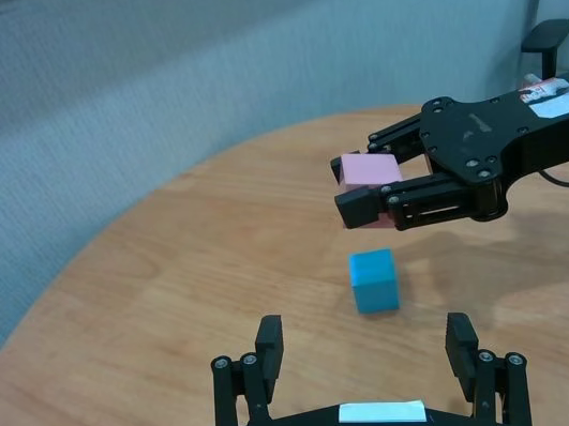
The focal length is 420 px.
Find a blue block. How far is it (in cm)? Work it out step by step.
Location: (372, 270)
Edge pixels: (369, 252), (379, 310)
Size in the image = sqrt((379 - 369)^2 + (310 - 252)^2) = 59 px
Actual size ≈ 4.1 cm
Distance = focal length * actual size / size in the image = 420 * 4.1 / 59 = 29.2 cm
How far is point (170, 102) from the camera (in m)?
0.465
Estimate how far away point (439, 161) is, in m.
0.206
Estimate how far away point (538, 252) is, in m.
0.310
